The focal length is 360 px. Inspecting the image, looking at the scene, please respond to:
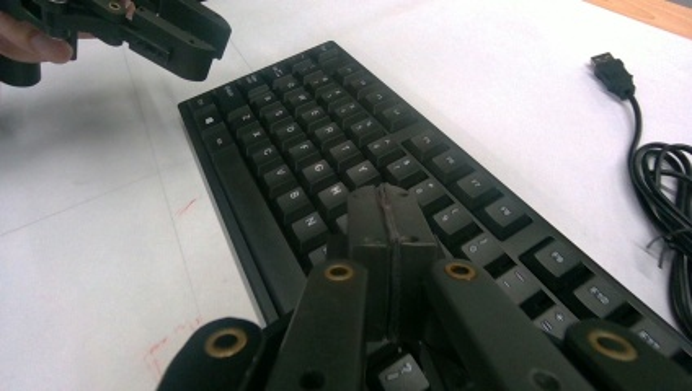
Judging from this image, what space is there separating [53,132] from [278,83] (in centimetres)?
17.4

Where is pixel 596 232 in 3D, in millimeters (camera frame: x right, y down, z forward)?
(125, 19, 175)

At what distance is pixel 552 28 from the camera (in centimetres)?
29.5

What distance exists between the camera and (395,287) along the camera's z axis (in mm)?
77

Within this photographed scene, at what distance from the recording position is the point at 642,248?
0.168 metres

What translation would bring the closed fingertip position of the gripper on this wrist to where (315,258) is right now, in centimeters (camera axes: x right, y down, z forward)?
(-2.2, 2.1, 4.3)

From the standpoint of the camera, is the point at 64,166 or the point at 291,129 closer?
the point at 291,129

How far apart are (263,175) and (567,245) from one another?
0.481 ft

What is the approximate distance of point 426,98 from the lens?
249mm

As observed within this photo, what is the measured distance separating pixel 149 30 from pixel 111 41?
28 mm

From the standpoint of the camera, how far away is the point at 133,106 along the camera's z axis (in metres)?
0.273

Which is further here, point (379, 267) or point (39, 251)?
point (39, 251)

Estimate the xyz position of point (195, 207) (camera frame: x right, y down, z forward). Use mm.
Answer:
(-87, 8, 206)

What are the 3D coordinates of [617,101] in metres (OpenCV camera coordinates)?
(0.180, -0.062, 0.233)

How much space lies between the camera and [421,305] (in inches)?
3.04

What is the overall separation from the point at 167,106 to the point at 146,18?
0.093 m

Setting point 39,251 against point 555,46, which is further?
point 555,46

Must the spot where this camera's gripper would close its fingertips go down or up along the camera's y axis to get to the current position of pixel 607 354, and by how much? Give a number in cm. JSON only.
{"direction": "down", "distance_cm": 1.7}

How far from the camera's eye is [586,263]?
0.464 feet

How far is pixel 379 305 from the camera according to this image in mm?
78

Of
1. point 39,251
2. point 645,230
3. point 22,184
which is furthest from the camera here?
point 22,184

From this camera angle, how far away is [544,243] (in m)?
0.150

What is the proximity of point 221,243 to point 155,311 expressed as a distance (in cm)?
4.4

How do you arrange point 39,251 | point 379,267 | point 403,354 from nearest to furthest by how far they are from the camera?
point 379,267 → point 403,354 → point 39,251

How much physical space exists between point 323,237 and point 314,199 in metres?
0.025

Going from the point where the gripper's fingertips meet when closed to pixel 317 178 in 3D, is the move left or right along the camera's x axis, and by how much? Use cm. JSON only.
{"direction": "left", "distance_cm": 2.3}

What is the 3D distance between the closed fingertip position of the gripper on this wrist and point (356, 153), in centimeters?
8.5
